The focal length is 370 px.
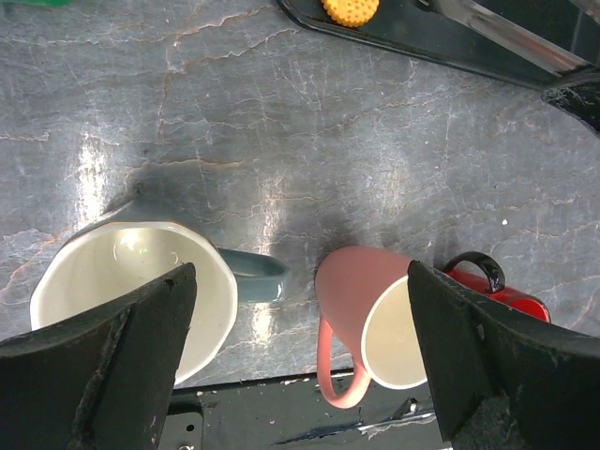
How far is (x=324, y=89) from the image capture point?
0.942 ft

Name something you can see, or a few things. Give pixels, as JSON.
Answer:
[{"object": "whitish mug", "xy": [131, 281]}, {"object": "pink mug", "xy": [383, 308]}]

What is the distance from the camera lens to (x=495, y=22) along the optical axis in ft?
0.741

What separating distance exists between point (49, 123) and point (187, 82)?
9.0cm

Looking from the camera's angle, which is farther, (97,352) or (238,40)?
(238,40)

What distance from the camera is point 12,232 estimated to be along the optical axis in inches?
9.12

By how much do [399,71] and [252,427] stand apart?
1.096ft

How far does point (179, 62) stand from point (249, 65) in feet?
0.159

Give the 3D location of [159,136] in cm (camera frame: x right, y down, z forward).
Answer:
(-10.0, -6.2, 25.2)

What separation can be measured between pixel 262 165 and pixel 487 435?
232 mm

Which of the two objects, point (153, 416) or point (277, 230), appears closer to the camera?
point (153, 416)

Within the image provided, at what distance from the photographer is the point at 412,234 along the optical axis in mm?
347

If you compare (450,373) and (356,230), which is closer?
(450,373)

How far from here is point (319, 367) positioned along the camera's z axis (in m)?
0.280

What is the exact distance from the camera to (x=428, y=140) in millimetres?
332

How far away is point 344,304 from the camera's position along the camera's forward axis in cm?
24.9

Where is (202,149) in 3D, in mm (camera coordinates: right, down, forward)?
(-74, -55, 263)

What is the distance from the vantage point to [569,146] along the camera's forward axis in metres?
0.401
